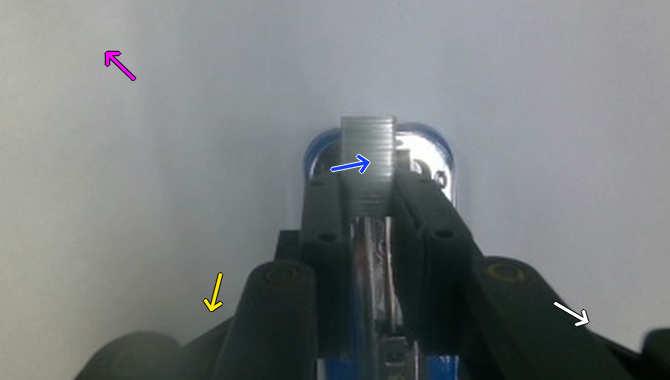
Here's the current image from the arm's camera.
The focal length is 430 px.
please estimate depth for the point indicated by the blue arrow Looks like 110 mm.
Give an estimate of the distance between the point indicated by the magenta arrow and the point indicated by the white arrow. Estimated: 223 mm.
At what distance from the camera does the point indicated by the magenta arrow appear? It's 171 mm away.
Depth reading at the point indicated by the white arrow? It's 175 mm away.
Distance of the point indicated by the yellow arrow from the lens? Looks like 178 mm.
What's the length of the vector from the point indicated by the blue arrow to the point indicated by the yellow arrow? Around 107 mm, point to point.
